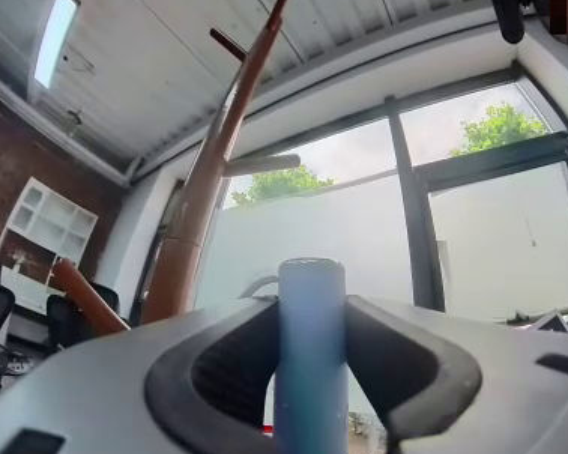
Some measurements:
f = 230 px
[request] I want the one farther from the camera, the spot at pixel <310, 208> or the handle at <310, 345>.
[reply] My answer is the spot at pixel <310, 208>.
[request] At what distance from the camera does the spot at pixel <110, 230> appear?
[reply] The depth is 287.2 cm.
[request] Who's farther from the camera here, the spot at pixel <400, 296> or the spot at pixel <158, 99>?
[reply] The spot at pixel <158, 99> is more distant.
[request] How far does the camera sit from the spot at pixel <341, 24>?
[reply] 116.1 cm, roughly.
[request] Give me the range from the camera to the spot at pixel <441, 193>.
[reply] It's about 108.5 cm away.
[request] Would you say the spot at pixel <444, 151> lies more than 240 cm from where the camera is? Return a boolean.
[reply] False
